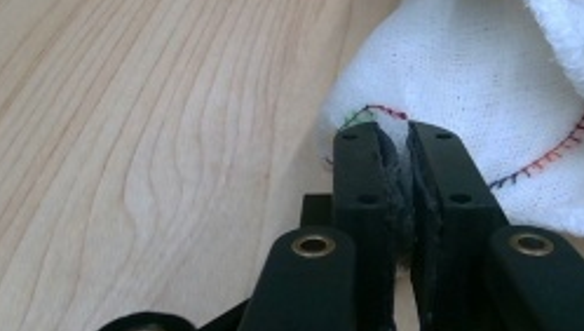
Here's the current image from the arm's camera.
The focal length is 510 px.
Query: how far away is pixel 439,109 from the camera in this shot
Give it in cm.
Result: 10.6
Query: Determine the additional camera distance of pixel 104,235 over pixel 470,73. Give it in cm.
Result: 3.2
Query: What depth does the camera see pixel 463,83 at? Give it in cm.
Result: 10.5
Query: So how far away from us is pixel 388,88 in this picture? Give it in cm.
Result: 10.7
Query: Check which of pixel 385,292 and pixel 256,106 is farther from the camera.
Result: pixel 256,106
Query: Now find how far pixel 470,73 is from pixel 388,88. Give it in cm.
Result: 1.8
